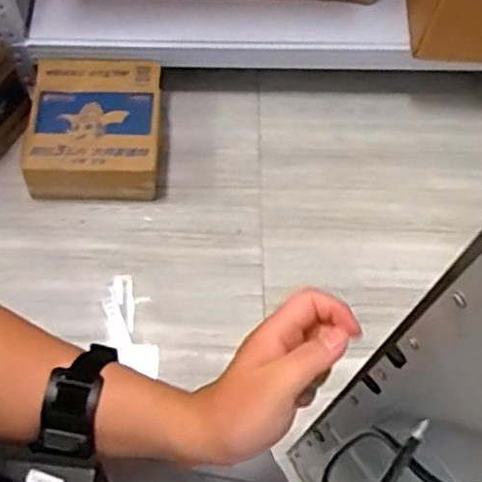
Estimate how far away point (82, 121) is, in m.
1.03
